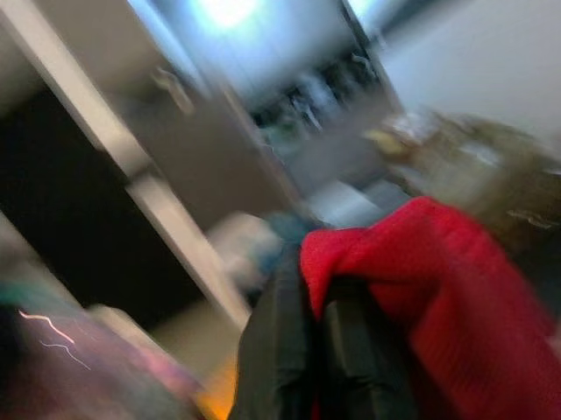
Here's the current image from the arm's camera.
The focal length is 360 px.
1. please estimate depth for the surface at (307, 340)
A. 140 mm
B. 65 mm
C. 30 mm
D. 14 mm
B. 65 mm
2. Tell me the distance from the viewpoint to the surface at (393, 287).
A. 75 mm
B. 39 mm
A. 75 mm
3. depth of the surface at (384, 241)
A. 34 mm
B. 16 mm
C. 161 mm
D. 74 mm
D. 74 mm
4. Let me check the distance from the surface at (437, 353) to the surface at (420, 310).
9 mm
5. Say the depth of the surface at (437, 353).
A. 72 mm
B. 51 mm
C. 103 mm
A. 72 mm
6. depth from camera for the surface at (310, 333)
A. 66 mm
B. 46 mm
A. 66 mm
